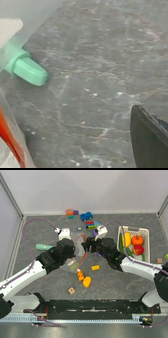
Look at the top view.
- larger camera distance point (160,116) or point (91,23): Point (91,23).
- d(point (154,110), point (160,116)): 9 millimetres.
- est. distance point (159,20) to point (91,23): 79 millimetres.
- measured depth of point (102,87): 365 millimetres.
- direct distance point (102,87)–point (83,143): 64 millimetres.
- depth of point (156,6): 392 millimetres.
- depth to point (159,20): 382 millimetres.
